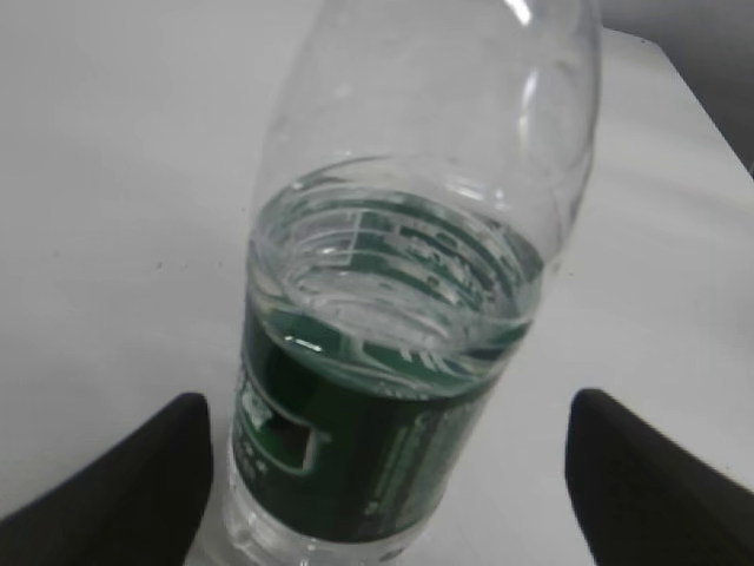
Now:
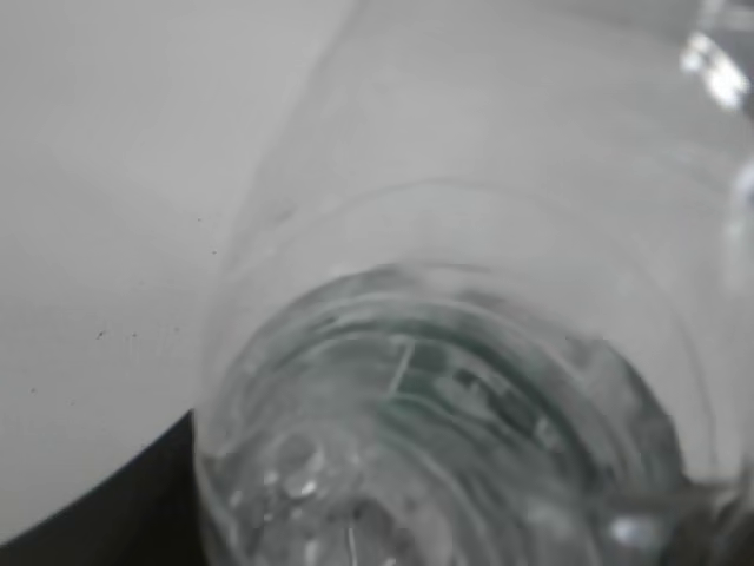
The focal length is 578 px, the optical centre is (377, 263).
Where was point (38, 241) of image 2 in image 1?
[75, 198]
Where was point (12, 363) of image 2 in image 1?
[66, 289]
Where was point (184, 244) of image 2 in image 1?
[199, 205]
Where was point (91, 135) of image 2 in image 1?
[110, 116]
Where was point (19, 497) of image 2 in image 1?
[85, 381]
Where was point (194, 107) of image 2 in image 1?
[198, 97]
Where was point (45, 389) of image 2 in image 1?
[96, 308]
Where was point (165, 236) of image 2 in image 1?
[183, 198]
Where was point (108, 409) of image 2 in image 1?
[150, 323]
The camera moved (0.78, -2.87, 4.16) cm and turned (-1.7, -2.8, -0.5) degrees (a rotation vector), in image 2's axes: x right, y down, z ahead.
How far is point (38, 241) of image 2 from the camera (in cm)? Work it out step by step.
Match in image 1: (75, 198)
Lens distortion: small
With the camera's turn undone = (75, 198) rotated by (1.7, 2.8, 0.5) degrees = (110, 180)
Parallax in x = 110 - 38 = 72 px
Pixels from centre = 110 - 377 = -267 px
Depth = (focal length × move right - pixels from centre × move ahead) / parallax = (578 × 0.78 - (-267) × 4.16) / 72 = (450.84 - (-1110.72)) / 72 = 1561.56 / 72 = 21.7 cm
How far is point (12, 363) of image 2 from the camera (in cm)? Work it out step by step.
Match in image 1: (66, 289)
Lens distortion: small
With the camera's turn undone = (66, 289) rotated by (1.7, 2.8, 0.5) degrees = (102, 269)
Parallax in y = 269 - 363 = -94 px
Pixels from centre = 269 - 263 = 6 px
Depth = (focal length × move down - pixels from centre × move ahead) / parallax = (578 × (-2.87) - 6 × 4.16) / (-94) = (-1658.86 - 24.96) / (-94) = -1683.82 / (-94) = 17.9 cm
